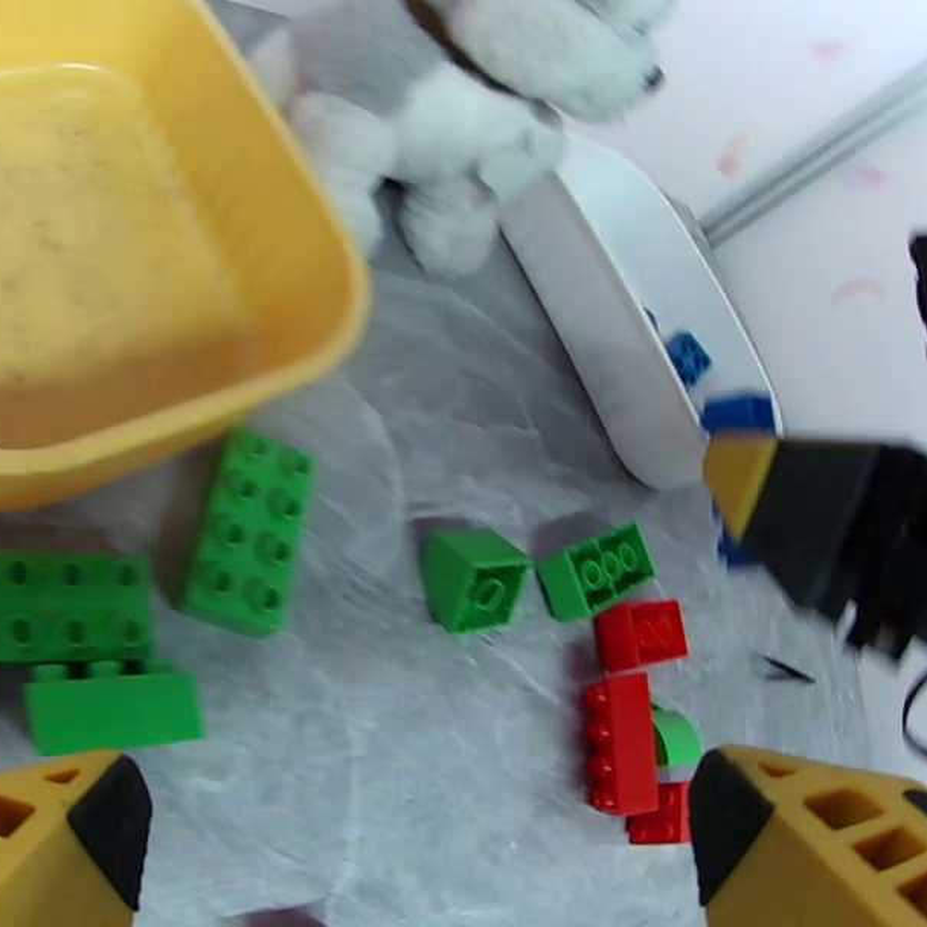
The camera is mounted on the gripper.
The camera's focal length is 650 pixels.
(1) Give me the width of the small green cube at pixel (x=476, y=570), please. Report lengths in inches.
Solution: 1.6 in
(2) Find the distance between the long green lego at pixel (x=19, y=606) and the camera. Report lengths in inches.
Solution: 5.7 in
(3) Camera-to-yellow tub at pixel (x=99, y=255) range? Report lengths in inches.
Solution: 8.4 in
